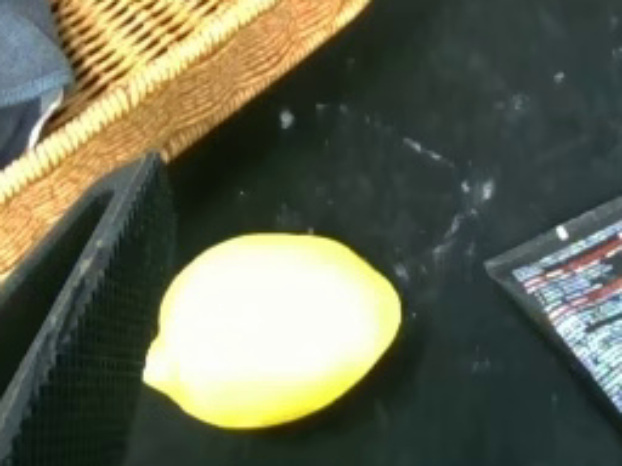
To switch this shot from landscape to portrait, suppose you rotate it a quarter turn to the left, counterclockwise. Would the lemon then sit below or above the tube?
below

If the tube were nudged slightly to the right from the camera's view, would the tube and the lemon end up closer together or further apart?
further apart

